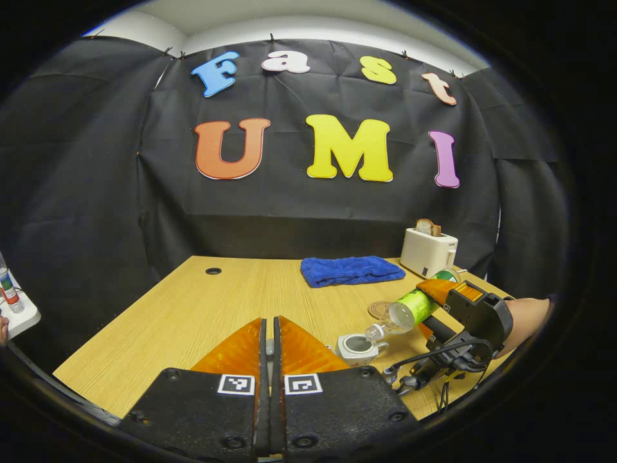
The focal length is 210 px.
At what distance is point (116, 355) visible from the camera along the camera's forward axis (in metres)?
0.147

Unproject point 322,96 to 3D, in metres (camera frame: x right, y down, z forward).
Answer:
(0.091, -0.598, 0.649)

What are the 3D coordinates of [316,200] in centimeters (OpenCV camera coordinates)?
(3.0, -11.9, 70.6)

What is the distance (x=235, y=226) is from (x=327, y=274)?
37.7 cm

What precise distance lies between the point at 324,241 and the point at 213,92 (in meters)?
0.836

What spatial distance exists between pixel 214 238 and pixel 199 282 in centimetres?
24.9

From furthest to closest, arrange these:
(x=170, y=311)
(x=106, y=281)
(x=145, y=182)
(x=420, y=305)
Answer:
(x=145, y=182) > (x=106, y=281) > (x=170, y=311) > (x=420, y=305)

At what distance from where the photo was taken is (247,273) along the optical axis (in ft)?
1.921

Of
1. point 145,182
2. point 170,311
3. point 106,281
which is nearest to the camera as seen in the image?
point 170,311

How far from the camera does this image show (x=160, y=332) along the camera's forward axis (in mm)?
248

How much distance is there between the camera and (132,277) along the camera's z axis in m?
0.561

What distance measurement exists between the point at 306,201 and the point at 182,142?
55.1 cm

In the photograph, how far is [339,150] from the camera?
68.7 centimetres

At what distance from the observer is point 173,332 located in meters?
0.262

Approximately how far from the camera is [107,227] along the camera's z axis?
0.454 metres

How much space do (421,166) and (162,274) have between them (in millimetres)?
1188

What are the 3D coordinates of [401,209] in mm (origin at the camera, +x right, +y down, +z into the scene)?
(361, -93, 732)

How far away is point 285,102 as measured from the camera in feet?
2.130

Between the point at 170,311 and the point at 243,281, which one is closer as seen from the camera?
the point at 170,311

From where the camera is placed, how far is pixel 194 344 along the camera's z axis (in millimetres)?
248

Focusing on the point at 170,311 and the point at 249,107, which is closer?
the point at 170,311

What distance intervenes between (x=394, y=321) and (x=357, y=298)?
0.260 m

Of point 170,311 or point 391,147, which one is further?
point 391,147
